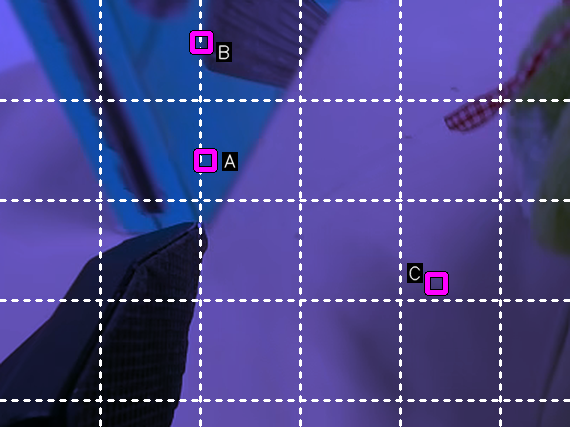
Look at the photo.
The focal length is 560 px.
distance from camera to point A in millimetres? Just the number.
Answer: 290
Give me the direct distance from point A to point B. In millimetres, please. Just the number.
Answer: 59
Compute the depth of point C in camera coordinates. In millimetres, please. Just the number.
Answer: 226
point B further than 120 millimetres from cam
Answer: yep
